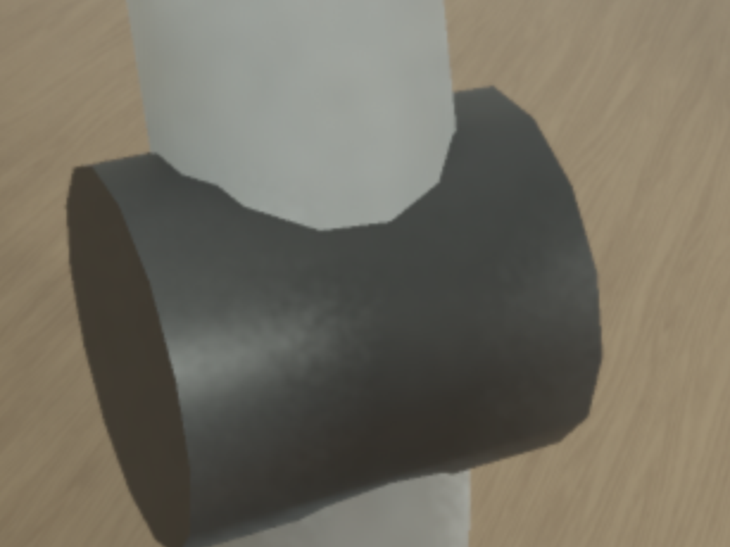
further back: the spot at column 288, row 41 or the spot at column 483, row 545 ... The spot at column 483, row 545.
direct distance the spot at column 360, row 472–the spot at column 483, row 545 ... 247 mm.
the spot at column 307, row 319 observed depth ... 421 mm.
